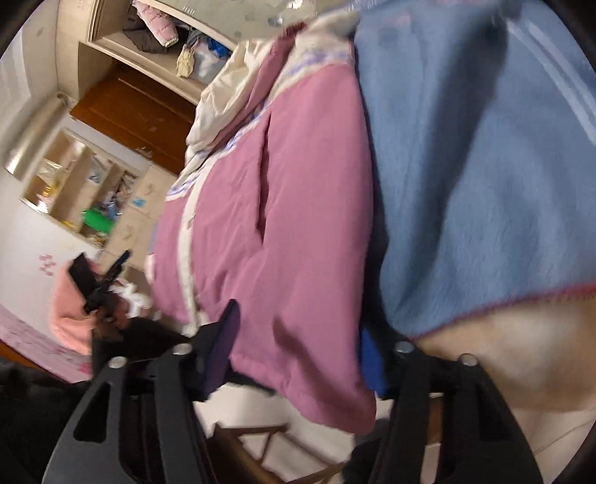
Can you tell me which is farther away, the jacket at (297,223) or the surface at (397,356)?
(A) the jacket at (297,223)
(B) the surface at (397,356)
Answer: (A) the jacket at (297,223)
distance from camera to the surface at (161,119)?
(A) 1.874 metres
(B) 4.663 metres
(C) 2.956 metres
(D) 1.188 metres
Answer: (A) 1.874 metres
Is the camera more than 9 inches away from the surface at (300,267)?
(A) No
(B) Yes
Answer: (A) No
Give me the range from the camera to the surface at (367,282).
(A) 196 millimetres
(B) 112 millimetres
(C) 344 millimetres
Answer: (B) 112 millimetres
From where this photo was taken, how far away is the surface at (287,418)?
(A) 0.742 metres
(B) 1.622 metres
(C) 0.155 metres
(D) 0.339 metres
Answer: (A) 0.742 metres
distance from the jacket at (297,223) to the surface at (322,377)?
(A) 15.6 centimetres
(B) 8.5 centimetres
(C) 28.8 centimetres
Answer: (B) 8.5 centimetres
